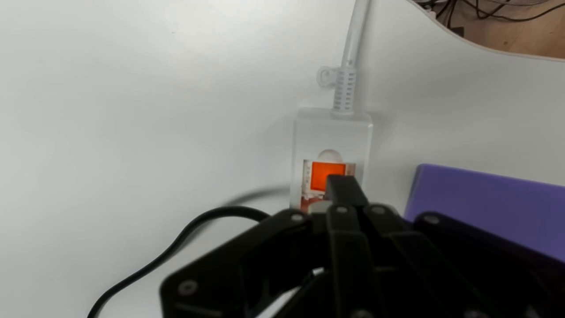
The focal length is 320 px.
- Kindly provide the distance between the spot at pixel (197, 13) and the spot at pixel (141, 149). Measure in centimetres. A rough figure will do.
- Looks like 12 centimetres.
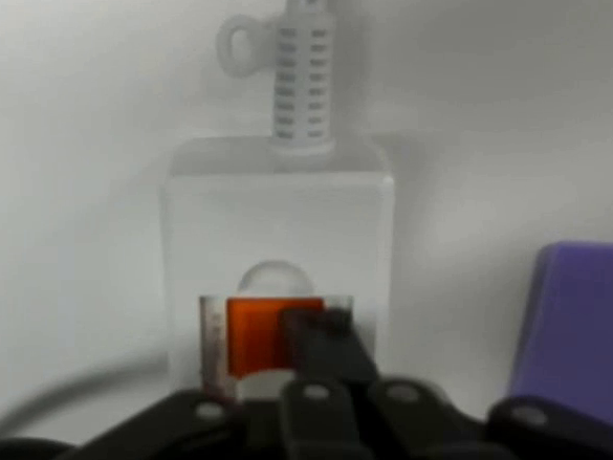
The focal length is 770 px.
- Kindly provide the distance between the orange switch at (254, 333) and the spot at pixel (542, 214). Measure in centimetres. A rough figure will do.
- Looks like 8 centimetres.
